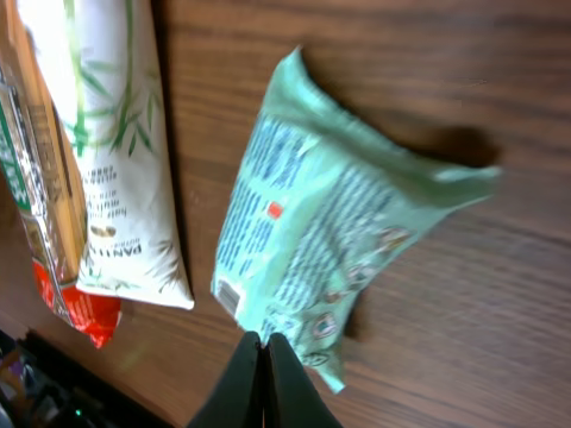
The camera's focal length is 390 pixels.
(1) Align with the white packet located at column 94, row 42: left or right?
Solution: left
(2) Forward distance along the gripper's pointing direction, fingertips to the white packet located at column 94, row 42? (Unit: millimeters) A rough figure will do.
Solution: 78 millimeters
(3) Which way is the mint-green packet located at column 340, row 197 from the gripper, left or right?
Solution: right
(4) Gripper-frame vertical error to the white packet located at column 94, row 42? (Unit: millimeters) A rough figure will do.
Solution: 70 millimeters up
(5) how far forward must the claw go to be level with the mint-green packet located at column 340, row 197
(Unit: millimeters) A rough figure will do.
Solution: 44 millimeters
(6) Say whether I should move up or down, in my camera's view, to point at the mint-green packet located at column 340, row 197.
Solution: up
